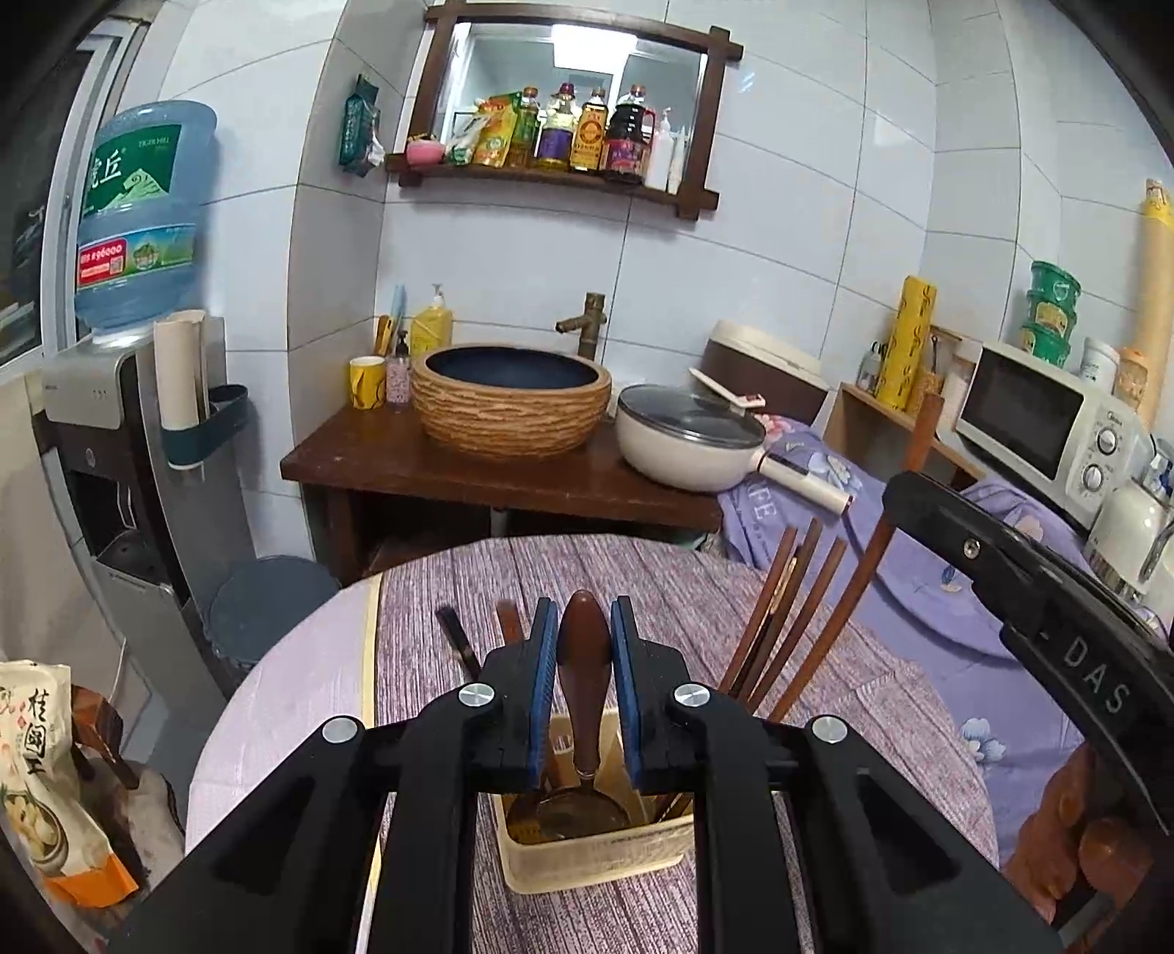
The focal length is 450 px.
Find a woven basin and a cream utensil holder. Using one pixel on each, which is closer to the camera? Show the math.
Woven basin: pixel (510, 400), depth ≈ 67.6 cm
Cream utensil holder: pixel (593, 858), depth ≈ 17.6 cm
Depths: 17.6 < 67.6
Closer to the camera: cream utensil holder
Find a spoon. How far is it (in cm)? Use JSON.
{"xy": [585, 660], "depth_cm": 11.8}
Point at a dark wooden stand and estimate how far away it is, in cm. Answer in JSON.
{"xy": [478, 478], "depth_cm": 72.0}
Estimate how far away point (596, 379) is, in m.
0.871
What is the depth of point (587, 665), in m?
0.118
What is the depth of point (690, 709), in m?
0.075
